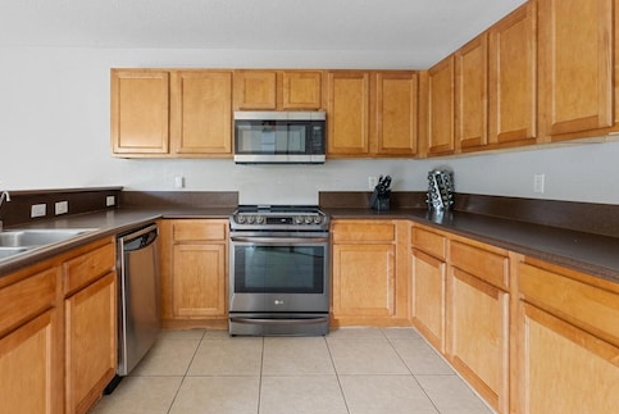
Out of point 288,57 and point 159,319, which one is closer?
point 159,319

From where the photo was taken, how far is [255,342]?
97.1 inches

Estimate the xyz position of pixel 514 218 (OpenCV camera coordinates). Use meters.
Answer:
(1.34, 0.06, 2.45)

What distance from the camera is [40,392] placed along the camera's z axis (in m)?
1.20

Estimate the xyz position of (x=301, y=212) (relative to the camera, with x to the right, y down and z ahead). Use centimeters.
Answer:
(-8, 3, 277)

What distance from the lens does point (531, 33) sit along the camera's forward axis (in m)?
1.77

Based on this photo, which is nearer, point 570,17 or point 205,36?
point 570,17

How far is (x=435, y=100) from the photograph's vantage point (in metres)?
2.81

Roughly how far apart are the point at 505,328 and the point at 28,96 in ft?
13.1

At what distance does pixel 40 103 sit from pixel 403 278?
352cm

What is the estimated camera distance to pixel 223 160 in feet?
10.1

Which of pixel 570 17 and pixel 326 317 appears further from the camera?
pixel 326 317

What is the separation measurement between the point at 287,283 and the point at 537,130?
1.77 m

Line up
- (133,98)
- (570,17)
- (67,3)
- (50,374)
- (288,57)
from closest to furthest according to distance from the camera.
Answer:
(50,374) < (570,17) < (67,3) < (133,98) < (288,57)

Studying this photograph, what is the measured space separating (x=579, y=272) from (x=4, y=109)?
4.21 metres

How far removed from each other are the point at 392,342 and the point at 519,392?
0.96 meters

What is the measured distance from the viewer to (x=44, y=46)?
2.82m

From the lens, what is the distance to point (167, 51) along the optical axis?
9.64 feet

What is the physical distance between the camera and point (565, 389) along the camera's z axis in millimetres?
1372

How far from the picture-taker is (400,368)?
87.5 inches

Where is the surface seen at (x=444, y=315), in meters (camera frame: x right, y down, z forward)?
(0.79, 0.64, 2.23)

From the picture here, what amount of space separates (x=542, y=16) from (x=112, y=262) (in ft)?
8.09

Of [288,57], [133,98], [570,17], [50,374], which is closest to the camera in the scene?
[50,374]
